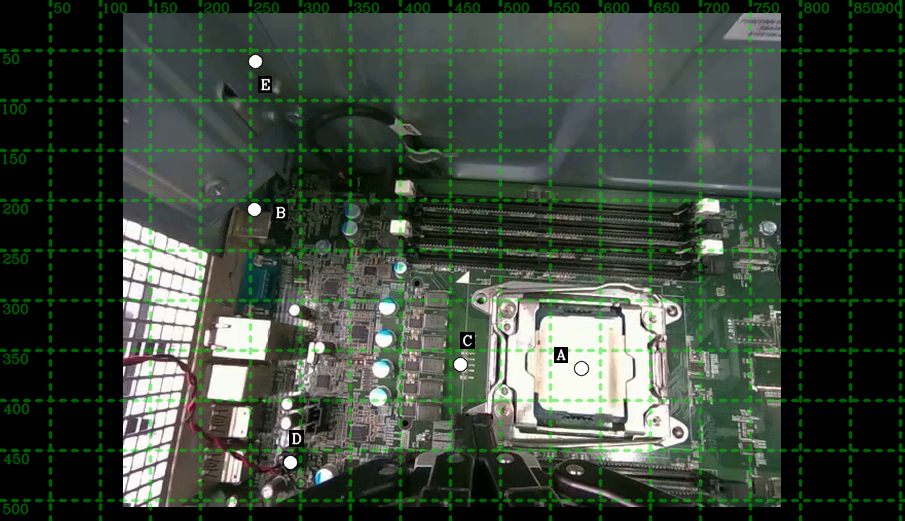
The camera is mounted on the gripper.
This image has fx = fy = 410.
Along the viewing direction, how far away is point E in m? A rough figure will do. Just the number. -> 0.13
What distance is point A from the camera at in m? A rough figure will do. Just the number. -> 0.19
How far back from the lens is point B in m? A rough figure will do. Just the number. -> 0.20
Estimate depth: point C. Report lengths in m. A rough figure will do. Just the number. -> 0.20
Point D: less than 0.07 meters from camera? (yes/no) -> no
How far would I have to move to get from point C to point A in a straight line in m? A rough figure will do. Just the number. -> 0.06
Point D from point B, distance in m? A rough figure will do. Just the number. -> 0.12
